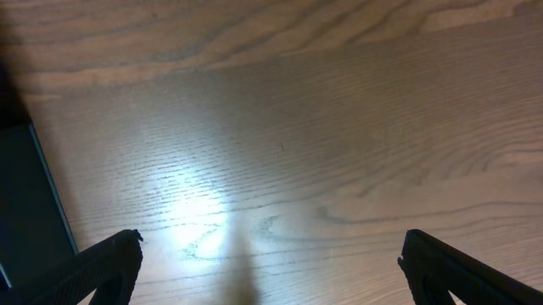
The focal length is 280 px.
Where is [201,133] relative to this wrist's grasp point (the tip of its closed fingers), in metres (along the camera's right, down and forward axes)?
(-0.071, -0.054, 0.198)

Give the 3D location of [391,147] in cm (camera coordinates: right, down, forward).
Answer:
(14.4, -0.4, 32.2)

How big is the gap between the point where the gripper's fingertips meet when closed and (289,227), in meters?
0.26

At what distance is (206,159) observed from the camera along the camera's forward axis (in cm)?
30.3

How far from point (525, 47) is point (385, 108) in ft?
0.54

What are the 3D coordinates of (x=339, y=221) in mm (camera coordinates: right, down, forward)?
(90, 90, 350)

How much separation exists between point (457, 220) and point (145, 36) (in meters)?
0.44

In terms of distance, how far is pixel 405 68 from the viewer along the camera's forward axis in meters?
0.29

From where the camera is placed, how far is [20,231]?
246 mm

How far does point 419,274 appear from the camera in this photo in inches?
3.29

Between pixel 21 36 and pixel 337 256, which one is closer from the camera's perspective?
pixel 21 36

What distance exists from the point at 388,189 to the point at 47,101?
384mm

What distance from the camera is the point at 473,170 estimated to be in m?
0.35

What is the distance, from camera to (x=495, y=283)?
0.06m

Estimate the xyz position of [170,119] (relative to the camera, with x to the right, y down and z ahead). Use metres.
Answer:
(-0.101, -0.032, 0.284)

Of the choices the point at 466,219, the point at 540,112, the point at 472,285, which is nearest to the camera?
the point at 472,285

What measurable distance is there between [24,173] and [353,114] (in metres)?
0.33

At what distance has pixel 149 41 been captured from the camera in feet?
0.84

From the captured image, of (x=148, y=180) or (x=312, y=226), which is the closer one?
(x=148, y=180)

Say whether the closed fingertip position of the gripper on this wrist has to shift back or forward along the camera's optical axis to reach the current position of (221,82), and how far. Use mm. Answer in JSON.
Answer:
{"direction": "forward", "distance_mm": 182}

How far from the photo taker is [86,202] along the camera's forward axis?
30.5cm

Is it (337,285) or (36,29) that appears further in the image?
(337,285)

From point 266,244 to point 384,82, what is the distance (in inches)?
9.34

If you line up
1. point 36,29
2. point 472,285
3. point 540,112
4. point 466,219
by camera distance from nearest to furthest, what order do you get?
point 472,285 < point 36,29 < point 540,112 < point 466,219

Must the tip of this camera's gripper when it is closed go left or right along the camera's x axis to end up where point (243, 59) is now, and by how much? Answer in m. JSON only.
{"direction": "left", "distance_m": 0.025}

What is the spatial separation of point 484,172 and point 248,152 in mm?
302

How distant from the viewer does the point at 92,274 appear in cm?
7.1
